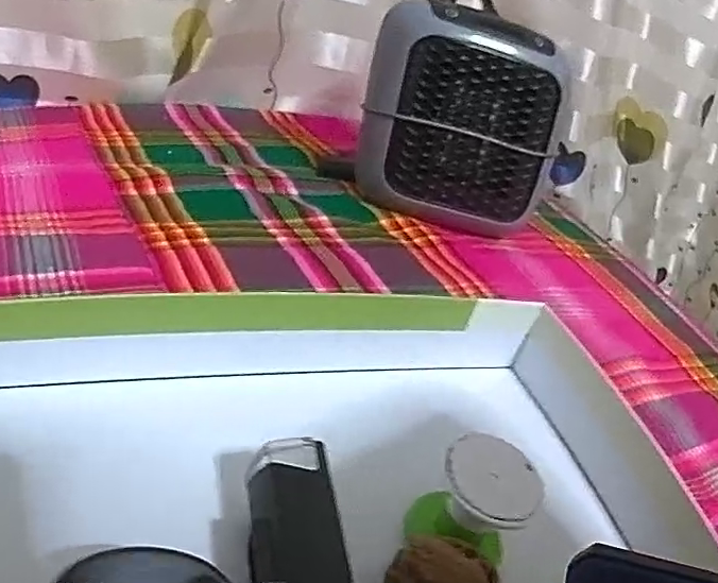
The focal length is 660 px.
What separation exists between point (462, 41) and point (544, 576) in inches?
10.64

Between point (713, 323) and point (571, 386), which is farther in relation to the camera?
point (713, 323)

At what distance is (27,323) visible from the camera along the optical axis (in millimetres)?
178

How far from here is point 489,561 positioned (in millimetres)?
161

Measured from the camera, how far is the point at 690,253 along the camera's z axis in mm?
876

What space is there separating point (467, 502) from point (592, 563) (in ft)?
0.128

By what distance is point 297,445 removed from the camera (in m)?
0.169

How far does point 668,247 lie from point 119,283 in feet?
2.744

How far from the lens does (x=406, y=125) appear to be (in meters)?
0.366

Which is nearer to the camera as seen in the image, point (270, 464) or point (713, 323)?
point (270, 464)

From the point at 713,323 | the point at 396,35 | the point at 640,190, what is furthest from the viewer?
the point at 713,323

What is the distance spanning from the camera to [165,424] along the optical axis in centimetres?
19.5

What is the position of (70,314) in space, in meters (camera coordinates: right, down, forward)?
(-0.086, 0.005, 0.184)

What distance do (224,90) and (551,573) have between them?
0.422 m

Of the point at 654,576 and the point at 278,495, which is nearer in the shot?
the point at 654,576

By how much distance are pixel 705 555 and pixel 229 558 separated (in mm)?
158

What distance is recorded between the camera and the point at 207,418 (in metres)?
0.203

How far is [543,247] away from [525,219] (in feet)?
0.138

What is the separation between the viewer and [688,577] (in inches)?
5.00

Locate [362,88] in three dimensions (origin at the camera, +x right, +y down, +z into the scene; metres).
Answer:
(0.011, -0.171, 0.537)

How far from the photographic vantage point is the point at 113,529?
157mm

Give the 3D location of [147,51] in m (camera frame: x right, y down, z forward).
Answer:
(-0.142, -0.182, 0.444)

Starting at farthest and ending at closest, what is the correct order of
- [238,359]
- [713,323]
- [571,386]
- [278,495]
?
[713,323]
[571,386]
[238,359]
[278,495]
